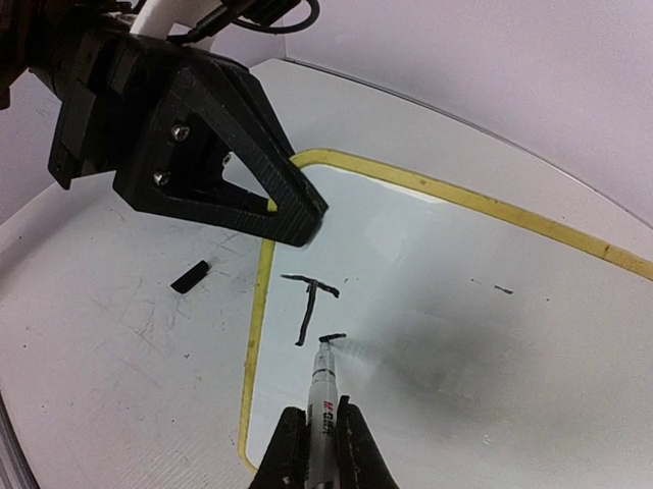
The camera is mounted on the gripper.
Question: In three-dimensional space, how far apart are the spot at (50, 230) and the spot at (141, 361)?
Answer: approximately 27.5 centimeters

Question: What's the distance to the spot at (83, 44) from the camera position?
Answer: approximately 9.1 centimeters

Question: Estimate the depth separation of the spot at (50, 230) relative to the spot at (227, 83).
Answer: approximately 27.5 centimeters

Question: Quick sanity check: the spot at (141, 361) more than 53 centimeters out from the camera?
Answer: nope

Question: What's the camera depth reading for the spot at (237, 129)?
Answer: approximately 11.6 centimeters

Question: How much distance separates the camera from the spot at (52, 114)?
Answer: approximately 42.0 centimeters

